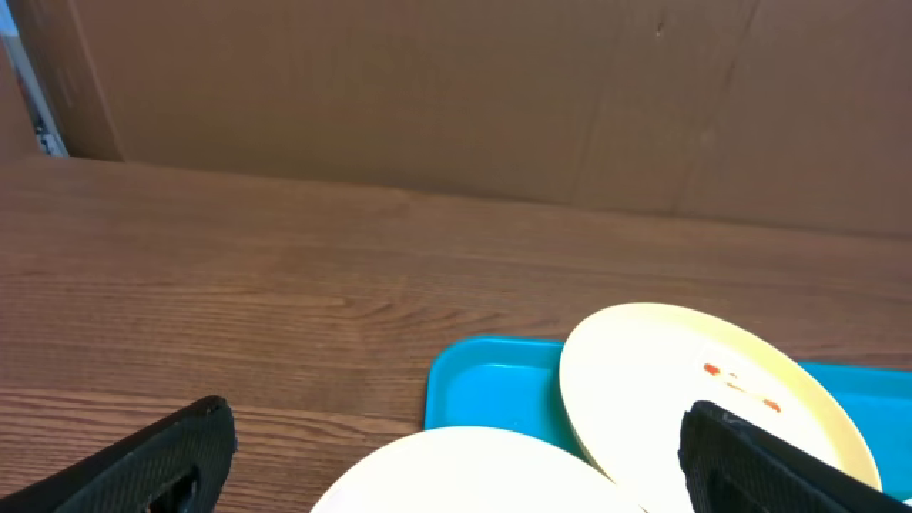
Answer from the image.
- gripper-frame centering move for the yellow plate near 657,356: Right 15.0 centimeters and down 14.6 centimeters.
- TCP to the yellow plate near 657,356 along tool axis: 20.7 centimeters.
